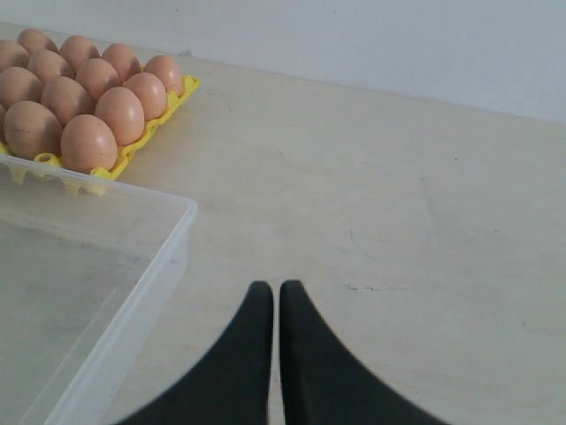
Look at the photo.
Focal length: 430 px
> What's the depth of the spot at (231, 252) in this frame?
~36.3 cm.
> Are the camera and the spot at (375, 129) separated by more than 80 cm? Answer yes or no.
No.
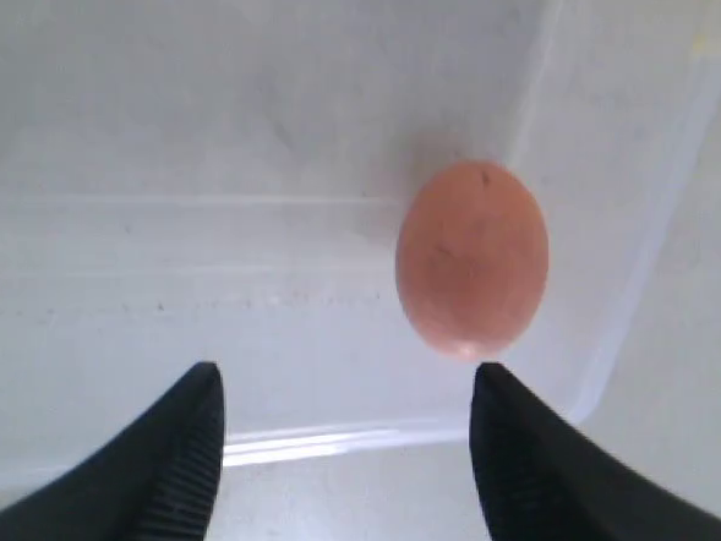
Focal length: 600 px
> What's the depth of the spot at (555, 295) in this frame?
~23.5 cm.
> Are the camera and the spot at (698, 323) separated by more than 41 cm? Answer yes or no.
No.
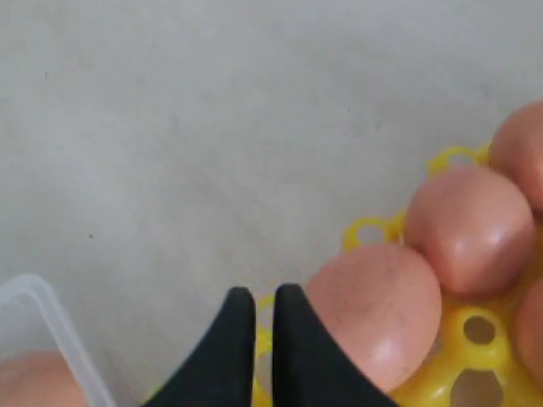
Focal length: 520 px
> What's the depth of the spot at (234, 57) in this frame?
~33.6 cm.
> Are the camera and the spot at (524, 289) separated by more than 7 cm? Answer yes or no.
Yes.
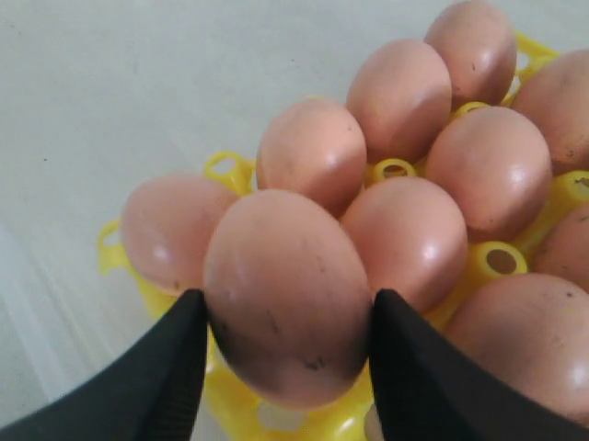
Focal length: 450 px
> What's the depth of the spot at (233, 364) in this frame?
~10.8 cm.
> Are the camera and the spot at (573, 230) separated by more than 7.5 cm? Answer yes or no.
Yes.
